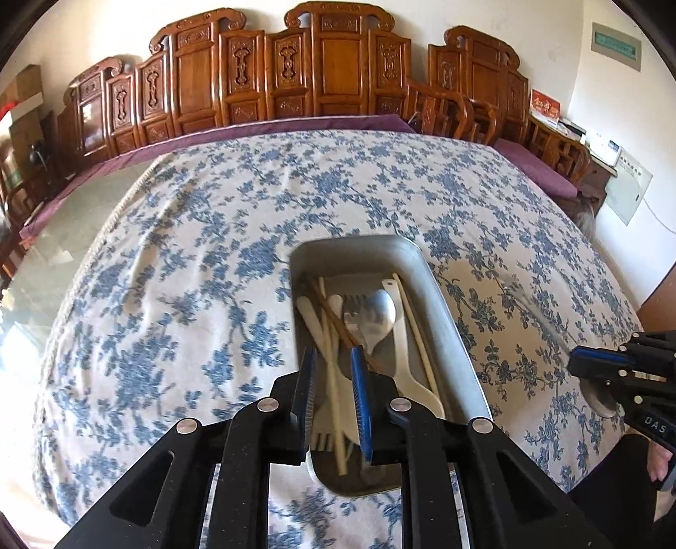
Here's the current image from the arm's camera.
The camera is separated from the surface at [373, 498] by 144 mm.
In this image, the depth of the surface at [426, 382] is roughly 208 mm.
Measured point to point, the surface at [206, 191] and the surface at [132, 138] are 1196 mm apart.
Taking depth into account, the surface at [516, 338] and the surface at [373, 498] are 216 mm apart.
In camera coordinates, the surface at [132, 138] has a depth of 974 mm.
